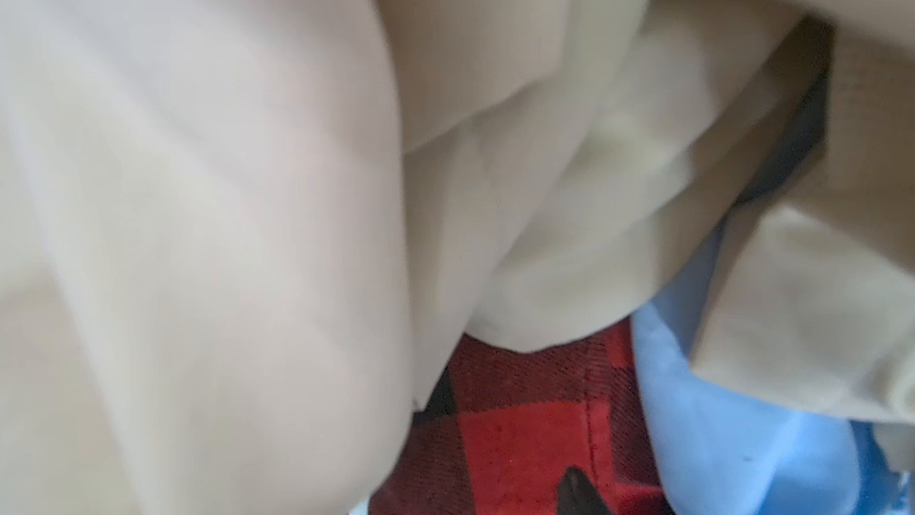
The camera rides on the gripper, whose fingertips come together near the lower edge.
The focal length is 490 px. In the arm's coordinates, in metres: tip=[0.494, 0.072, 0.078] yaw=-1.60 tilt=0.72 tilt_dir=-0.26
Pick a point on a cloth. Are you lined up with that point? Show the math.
Cloth: at (523, 415)
Going straight down, the gripper lands at: (435, 480)
Error right in the image ≈ 0.019 m
Error up in the image ≈ 0.015 m
Image right, in the arm's axes = (cos(yaw), sin(yaw)) = (cos(-1.60), sin(-1.60)) = (-0.029, -1.000)
Image up, in the arm's axes = (-sin(yaw), cos(yaw)) = (1.000, -0.029)
Move = error right × image right + error up × image up = 0.019 × (-0.029, -1.000) + 0.015 × (1.000, -0.029) = (0.014, -0.019) m
New position = tip + move = (0.494, 0.072) + (0.014, -0.019) = (0.508, 0.053) m
Distance to move = √(0.014² + (-0.019)²) = 0.024 m
Lined up (within 0.02 m)? 0.024 ≥ 0.02, so no
